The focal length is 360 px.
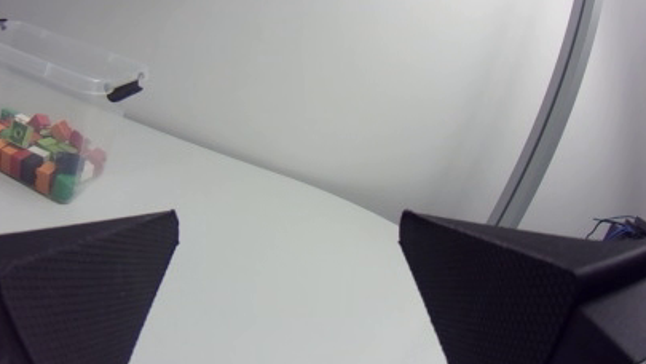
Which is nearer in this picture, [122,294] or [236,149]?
[122,294]

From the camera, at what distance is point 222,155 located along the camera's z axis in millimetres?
786

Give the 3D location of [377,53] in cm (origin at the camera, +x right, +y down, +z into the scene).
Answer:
(12.4, -28.3, 76.8)

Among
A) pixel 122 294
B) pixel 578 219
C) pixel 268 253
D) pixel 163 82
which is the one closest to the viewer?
pixel 122 294

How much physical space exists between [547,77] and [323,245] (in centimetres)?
77.6

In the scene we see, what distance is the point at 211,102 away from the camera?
0.763 meters

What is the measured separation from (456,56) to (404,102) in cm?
17.6

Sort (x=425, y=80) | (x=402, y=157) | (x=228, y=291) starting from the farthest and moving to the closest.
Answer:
(x=402, y=157) > (x=425, y=80) > (x=228, y=291)

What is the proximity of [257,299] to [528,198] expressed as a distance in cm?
57.2

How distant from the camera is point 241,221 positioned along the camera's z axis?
1.853ft

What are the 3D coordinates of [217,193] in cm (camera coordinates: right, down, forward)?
(-18.1, 2.3, 61.1)

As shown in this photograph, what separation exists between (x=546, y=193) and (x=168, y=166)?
1.019 meters

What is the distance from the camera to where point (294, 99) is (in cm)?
78.5

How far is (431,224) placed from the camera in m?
0.090

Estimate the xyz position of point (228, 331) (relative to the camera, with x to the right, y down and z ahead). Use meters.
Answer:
(-0.093, 0.157, 0.345)

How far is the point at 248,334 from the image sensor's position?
0.352m

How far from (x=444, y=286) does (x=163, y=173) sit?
59.0 centimetres

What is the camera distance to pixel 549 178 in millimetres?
936

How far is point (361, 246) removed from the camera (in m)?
0.652

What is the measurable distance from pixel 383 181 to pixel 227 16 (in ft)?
1.745

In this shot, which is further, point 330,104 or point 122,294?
point 330,104

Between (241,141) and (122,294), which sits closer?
(122,294)

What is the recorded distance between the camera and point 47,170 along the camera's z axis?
1.168 ft
